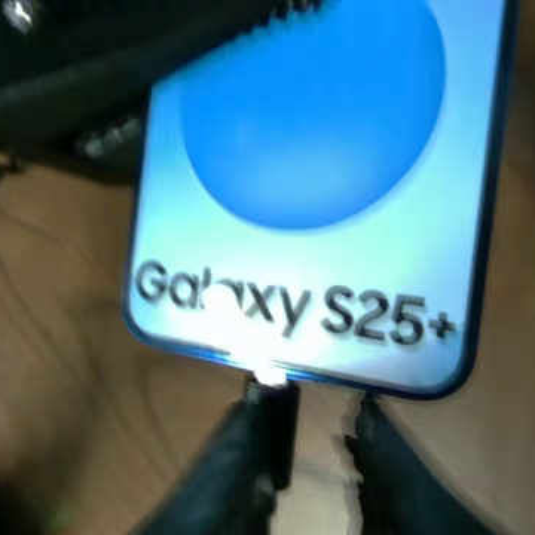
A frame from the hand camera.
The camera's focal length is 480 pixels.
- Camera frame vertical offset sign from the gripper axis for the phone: Up.
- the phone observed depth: 9 centimetres.
